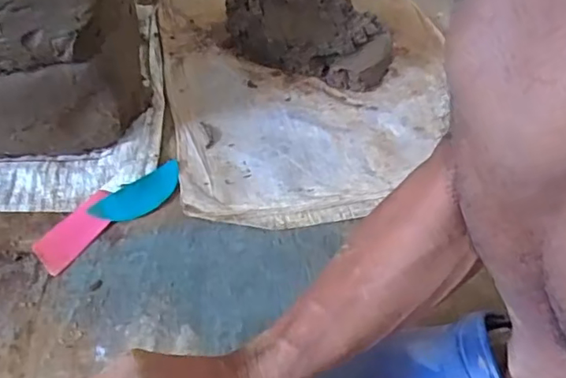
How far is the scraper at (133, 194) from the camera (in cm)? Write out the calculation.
Edge pixels: (89, 213), (178, 163)
Physical span ~ 11.6 cm
Apparent span = sqrt((178 - 89)**2 + (213 - 163)**2) = 102 px
Focal length ~ 540 px
Depth = focal length * physical span / apparent span = 540 * 11.6 / 102 = 61.4 cm
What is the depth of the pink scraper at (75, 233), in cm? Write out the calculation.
Edge pixels: (36, 256), (108, 194)
Physical span ~ 10.2 cm
Apparent span = sqrt((108 - 36)**2 + (256 - 194)**2) = 95 px
Depth = focal length * physical span / apparent span = 540 * 10.2 / 95 = 58.0 cm
